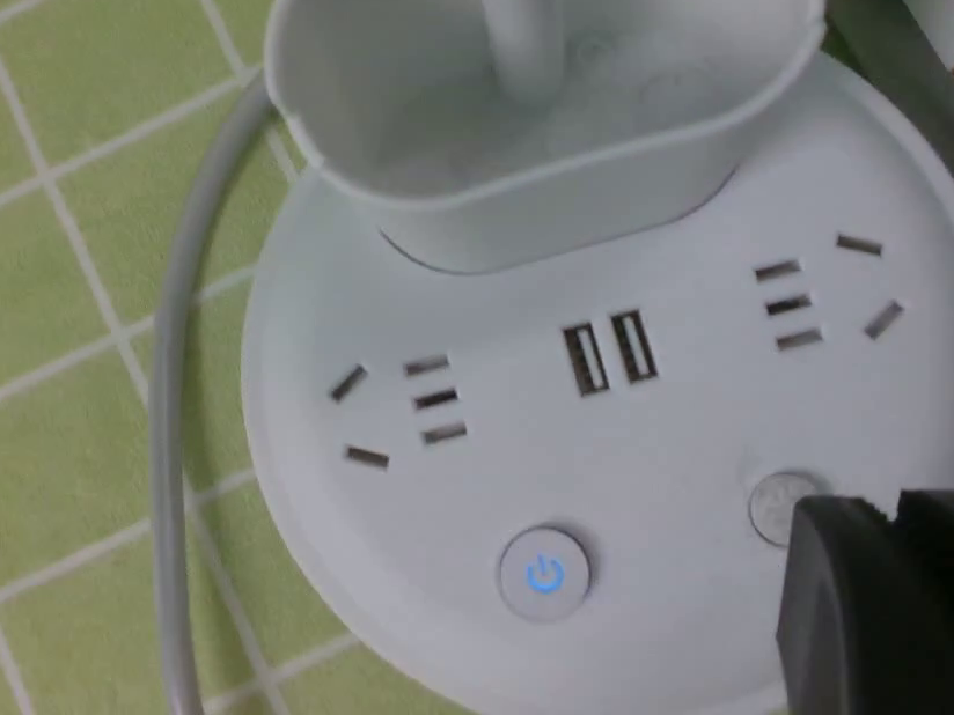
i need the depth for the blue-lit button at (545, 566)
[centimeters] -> I'd say 17.6 centimeters.
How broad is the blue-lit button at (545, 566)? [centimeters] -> About 1.5 centimeters across.
